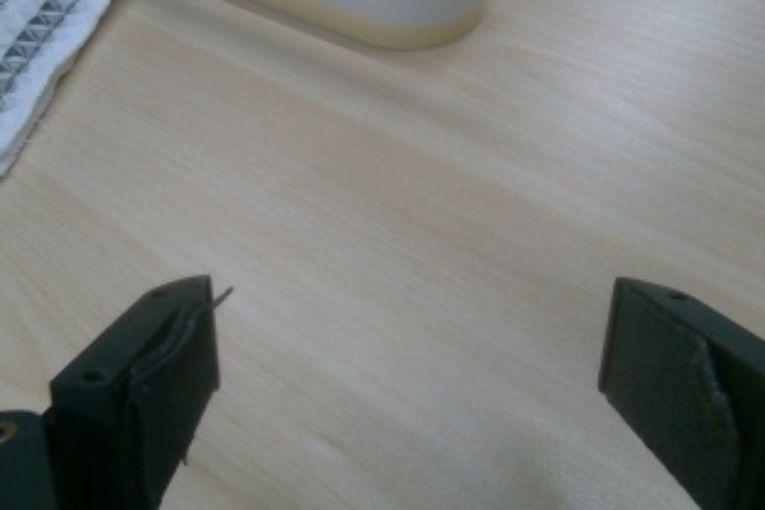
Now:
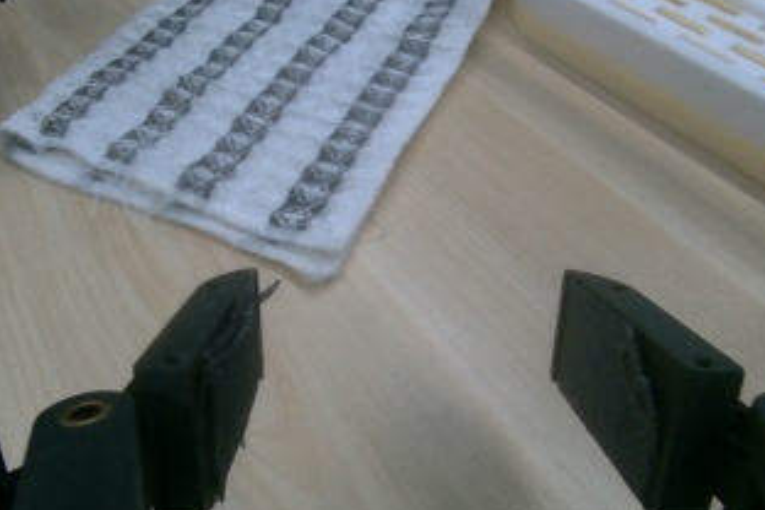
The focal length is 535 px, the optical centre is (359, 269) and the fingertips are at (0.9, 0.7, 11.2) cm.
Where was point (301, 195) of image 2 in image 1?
out of view
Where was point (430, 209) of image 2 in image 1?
[91, 112]
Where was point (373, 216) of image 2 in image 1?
[38, 126]
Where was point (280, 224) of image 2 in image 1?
out of view
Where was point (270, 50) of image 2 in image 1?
out of view
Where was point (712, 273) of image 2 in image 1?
[311, 104]
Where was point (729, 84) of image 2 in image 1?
out of view
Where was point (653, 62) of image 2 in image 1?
out of view
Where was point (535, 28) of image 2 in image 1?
out of view
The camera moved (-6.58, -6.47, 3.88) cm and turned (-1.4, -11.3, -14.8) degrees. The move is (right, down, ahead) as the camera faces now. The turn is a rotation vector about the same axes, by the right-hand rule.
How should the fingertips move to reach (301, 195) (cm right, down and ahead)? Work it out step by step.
Match in image 1: out of view, so can't triangulate
Depth ≈ 17.7 cm
Right of the camera = (x − centre x) × depth / focal length = (301 − 359) × 17.7 / 535 = -1.9 cm
Down from the camera = (y − centre y) × depth / focal length = (195 − 269) × 17.7 / 535 = -2.4 cm
From the fingertips = (right, down, depth) − fingertips = (-1.9, -2.4, 17.7) − (0.9, 0.7, 11.2) = (-2.8, -3.1, 6.5) cm
Would closing now pinch that exact spot? no
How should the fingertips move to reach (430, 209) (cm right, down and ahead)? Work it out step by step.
Match in image 1: (91, 112)
Lens distortion: small
With the camera's turn undone = (91, 112) rotated by (1.4, 11.3, 14.8) degrees = (256, 62)
Shift in x = 256 − 430 = -174 px
Pixels from centre = 256 − 359 = -103 px
Depth = (focal length × move right − pixels from centre × move ahead) / shift = (535 × (-6.58) − (-103) × 3.88) / (-174) = (-3520.3 − (-399.64)) / (-174) = -3120.66 / (-174) = 17.9 cm
Right of the camera = (x − centre x) × depth / focal length = (430 − 359) × 17.9 / 535 = 2.4 cm
Down from the camera = (y − centre y) × depth / focal length = (209 − 269) × 17.9 / 535 = -2.0 cm
From the fingertips = (right, down, depth) − fingertips = (2.4, -2.0, 17.9) − (0.9, 0.7, 11.2) = (1.5, -2.7, 6.7) cm
Would closing now pinch that exact spot? no
